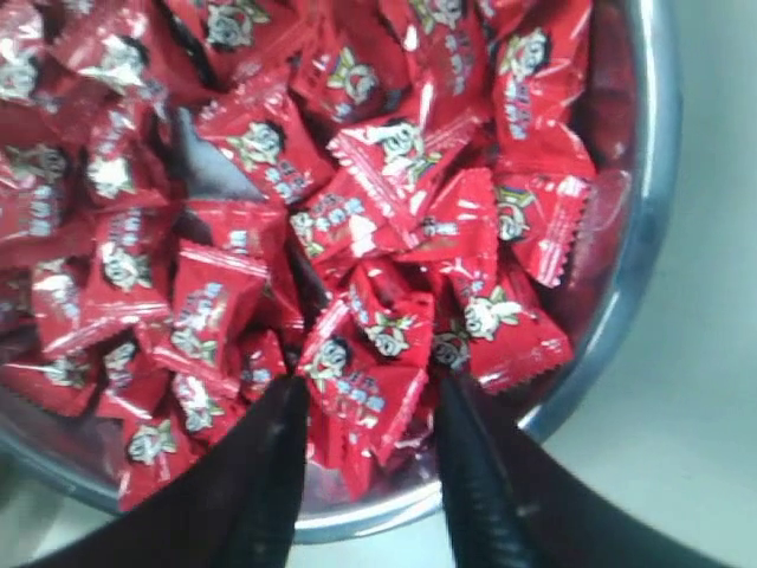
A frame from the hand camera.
Q1. How far is the red candies @ [356, 176] from my fingertips?
A1. 6.5 cm.

